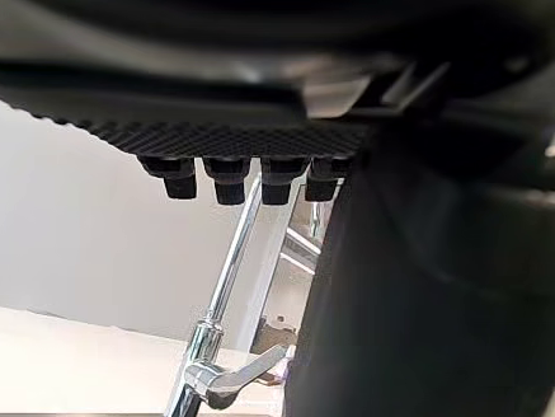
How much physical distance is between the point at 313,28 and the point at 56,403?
555mm

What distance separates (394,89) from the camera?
5.5 centimetres

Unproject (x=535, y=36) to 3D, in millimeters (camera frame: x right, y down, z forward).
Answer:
(29, -19, 48)

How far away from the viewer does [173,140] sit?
2.85 inches

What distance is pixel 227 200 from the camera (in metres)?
0.150

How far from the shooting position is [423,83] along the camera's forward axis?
0.177 feet

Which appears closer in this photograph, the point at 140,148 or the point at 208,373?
the point at 140,148

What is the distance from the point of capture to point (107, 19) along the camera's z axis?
45 millimetres

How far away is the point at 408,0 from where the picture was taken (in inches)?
1.75

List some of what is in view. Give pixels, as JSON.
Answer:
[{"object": "faucet", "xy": [220, 322]}]

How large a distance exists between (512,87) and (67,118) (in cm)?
6.2

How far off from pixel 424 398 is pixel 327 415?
0.052 ft

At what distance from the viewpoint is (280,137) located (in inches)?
2.66

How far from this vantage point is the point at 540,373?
50mm

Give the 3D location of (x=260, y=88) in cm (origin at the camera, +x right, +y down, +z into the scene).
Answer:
(-0.2, -1.6, 5.4)

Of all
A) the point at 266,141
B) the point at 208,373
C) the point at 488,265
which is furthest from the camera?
the point at 208,373

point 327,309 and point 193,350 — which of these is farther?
point 193,350
